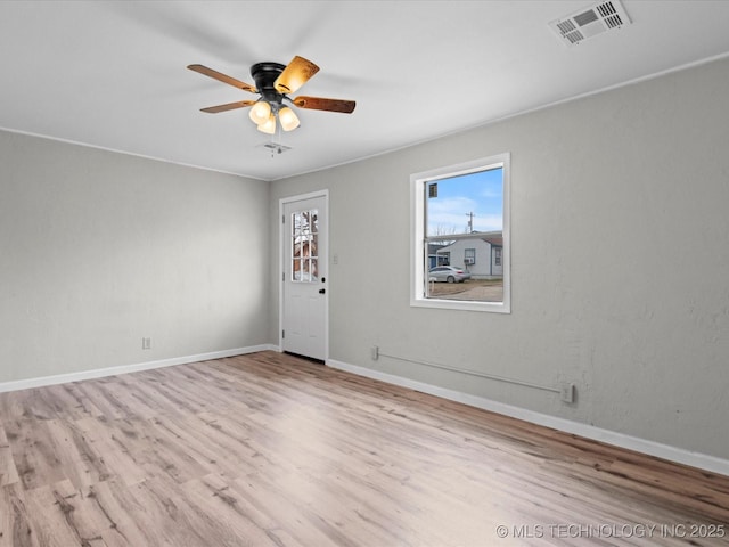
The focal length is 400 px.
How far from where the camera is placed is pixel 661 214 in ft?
8.97

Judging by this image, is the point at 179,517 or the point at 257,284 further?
the point at 257,284

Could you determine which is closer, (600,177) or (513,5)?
(513,5)

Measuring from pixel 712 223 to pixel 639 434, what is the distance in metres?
1.49

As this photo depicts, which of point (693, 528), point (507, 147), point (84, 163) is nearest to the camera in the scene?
point (693, 528)

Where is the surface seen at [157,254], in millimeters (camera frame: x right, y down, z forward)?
(-2605, -237, 5066)

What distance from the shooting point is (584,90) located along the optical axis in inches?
118

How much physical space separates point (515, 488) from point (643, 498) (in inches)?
26.5

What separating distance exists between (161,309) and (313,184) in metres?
2.55

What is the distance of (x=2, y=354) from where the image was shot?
4.02 metres

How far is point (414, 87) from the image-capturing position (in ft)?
9.80

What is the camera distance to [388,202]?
14.8 ft

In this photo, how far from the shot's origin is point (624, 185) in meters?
2.89

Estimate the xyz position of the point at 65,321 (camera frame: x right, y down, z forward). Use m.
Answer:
(-3.25, 0.53, 4.38)

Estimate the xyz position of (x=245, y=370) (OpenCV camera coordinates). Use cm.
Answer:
(-147, 120, 495)

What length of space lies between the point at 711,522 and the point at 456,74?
295 cm

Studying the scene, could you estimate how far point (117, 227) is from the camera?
4738mm

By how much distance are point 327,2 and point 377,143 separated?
2.24 m

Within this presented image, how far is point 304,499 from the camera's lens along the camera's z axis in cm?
219

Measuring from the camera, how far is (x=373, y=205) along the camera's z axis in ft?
15.4

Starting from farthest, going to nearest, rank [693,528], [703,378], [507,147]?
[507,147] → [703,378] → [693,528]

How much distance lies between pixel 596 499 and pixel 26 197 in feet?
18.1

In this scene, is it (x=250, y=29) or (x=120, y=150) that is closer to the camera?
(x=250, y=29)
